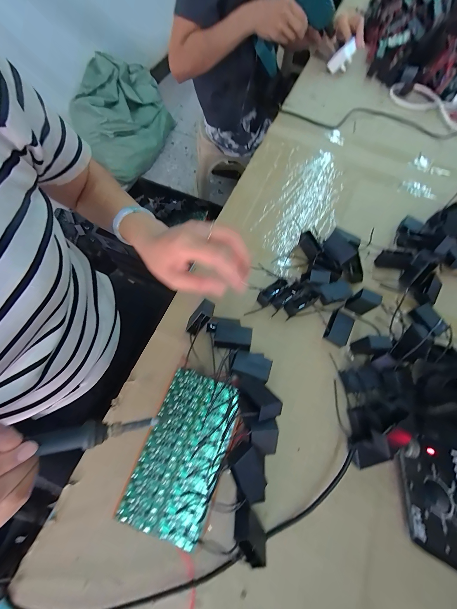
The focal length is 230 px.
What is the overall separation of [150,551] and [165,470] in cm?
8.4

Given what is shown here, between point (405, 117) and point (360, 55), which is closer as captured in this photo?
point (405, 117)

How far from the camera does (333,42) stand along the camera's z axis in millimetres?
601

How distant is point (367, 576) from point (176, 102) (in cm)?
243.4

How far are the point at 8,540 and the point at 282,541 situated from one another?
1.197 meters

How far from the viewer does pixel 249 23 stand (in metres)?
0.568

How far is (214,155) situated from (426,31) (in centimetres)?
71.8

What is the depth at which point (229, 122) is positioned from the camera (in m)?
0.819

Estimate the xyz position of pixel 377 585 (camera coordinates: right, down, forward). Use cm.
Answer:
(15.9, 29.9, 24.5)

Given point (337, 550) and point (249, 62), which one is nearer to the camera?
point (337, 550)

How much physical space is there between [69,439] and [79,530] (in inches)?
5.38

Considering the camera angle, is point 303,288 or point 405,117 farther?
point 405,117

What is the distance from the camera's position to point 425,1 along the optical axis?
1.974 feet

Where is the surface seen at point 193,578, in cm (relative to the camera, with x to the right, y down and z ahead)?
(-3.6, 28.2, 23.7)

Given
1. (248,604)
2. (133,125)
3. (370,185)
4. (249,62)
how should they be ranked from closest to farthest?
(248,604) < (370,185) < (249,62) < (133,125)

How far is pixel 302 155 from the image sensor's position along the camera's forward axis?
1.653ft

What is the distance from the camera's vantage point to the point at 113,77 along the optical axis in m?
1.335

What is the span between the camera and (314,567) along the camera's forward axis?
25.4 cm

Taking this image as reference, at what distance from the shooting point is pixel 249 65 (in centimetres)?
64.3

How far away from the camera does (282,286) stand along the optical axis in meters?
0.345

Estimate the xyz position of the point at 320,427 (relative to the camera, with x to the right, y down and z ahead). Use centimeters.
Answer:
(12.2, 16.2, 30.4)

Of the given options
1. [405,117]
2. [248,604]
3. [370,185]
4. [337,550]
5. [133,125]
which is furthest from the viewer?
[133,125]

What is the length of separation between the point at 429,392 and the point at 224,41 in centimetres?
90.7
